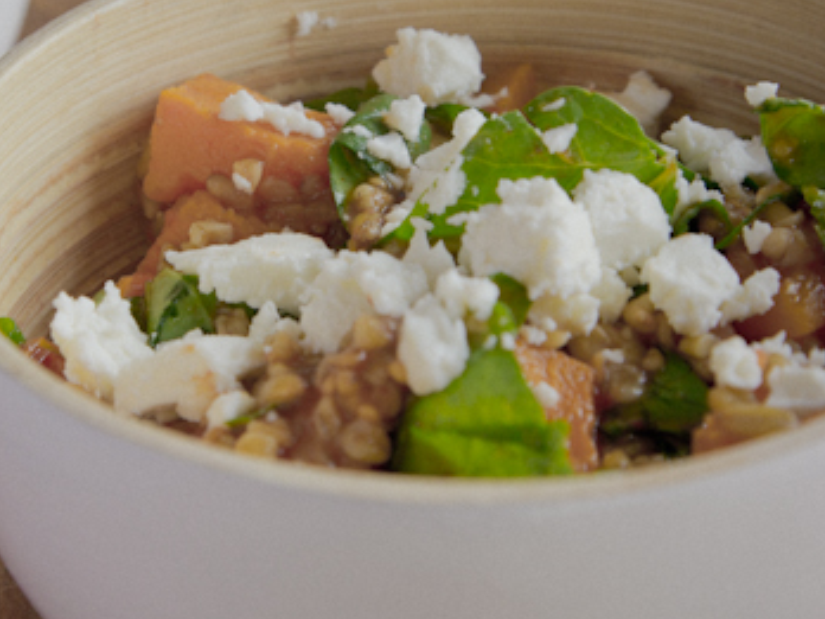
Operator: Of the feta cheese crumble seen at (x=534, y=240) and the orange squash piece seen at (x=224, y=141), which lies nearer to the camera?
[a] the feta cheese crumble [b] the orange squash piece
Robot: [a] the feta cheese crumble
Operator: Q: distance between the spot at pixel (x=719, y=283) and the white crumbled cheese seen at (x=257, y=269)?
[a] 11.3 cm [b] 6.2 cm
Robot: [b] 6.2 cm
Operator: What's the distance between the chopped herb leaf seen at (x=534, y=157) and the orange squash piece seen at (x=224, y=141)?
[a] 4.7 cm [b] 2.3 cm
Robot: [a] 4.7 cm
